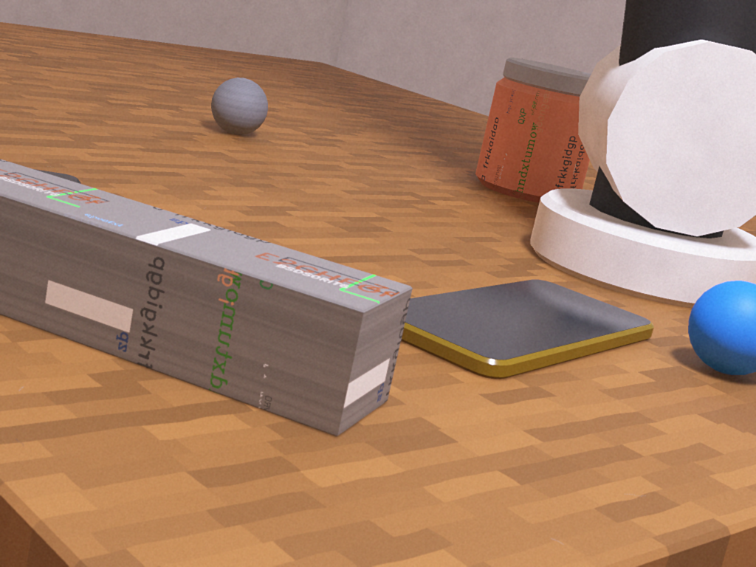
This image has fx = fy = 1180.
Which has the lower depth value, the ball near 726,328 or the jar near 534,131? the ball
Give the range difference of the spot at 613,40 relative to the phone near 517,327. 125.2 in
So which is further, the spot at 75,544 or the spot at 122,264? the spot at 122,264
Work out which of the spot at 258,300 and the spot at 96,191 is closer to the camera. the spot at 258,300
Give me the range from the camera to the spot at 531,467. 15.4 in
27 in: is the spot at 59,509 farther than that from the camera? no
